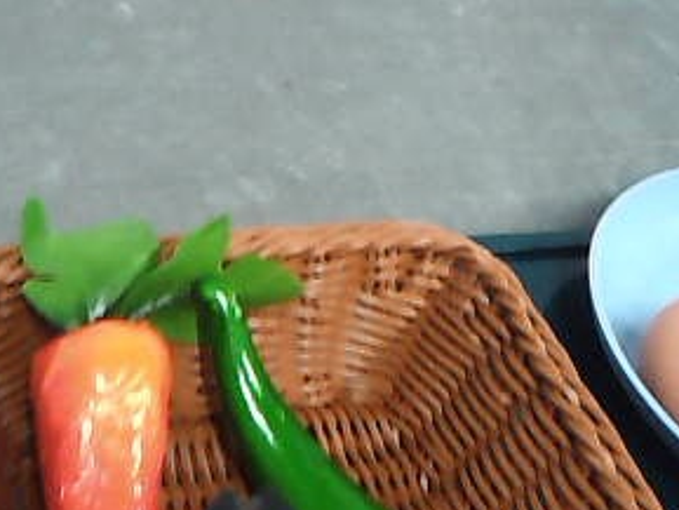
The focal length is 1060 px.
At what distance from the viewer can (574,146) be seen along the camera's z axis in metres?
0.533

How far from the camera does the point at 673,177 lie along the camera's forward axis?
47.4cm

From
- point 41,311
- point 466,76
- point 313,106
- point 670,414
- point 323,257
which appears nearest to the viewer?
point 41,311

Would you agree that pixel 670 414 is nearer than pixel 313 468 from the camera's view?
No

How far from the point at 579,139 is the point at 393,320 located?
0.215m

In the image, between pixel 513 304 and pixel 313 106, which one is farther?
pixel 313 106

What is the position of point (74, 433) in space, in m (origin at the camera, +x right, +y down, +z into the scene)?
(-0.069, 0.047, 0.273)

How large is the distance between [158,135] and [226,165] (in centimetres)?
3.4

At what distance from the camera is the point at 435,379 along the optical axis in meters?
0.363

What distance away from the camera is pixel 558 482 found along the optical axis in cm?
32.0

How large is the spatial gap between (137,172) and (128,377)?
17.9 centimetres

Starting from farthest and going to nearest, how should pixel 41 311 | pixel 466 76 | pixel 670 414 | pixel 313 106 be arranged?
1. pixel 466 76
2. pixel 313 106
3. pixel 670 414
4. pixel 41 311

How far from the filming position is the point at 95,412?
27.5cm

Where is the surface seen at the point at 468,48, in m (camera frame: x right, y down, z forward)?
(0.068, -0.110, 0.572)

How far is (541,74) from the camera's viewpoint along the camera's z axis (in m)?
0.572

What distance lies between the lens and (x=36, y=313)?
31.1cm

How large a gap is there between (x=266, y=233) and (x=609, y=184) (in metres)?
0.235

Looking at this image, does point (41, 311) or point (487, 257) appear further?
point (487, 257)

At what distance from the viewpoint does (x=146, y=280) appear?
307 mm

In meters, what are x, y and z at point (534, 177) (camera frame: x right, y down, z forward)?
(0.091, -0.036, 0.508)

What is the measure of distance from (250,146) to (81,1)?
0.126 m

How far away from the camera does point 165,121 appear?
0.472m

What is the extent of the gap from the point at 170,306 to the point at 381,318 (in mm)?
82
